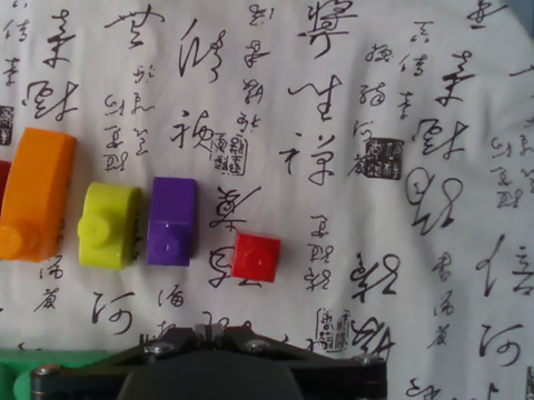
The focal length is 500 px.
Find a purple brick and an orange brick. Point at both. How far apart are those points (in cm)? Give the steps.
Purple brick: pixel (171, 218), depth ≈ 35.2 cm
Orange brick: pixel (26, 233), depth ≈ 33.6 cm
Difference across the image ≈ 9.6 cm
Depth difference = 35.2 - 33.6 = 1.6 cm
Distance = √(difference across the image² + depth difference²) = √(9.6² + 1.6²) = 9.7 cm
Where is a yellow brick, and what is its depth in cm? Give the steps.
Location: (107, 223)
Edges: (100, 266), (113, 186)
Size in pixels = √((113 - 100)² + (266 - 186)²) = 81 px
True size ≈ 5.8 cm
Depth = focal length · true size / size in pixels = 500 · 5.8 / 81 = 35.8 cm
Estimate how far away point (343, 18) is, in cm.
38.5
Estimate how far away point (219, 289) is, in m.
0.388
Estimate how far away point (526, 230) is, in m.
0.384
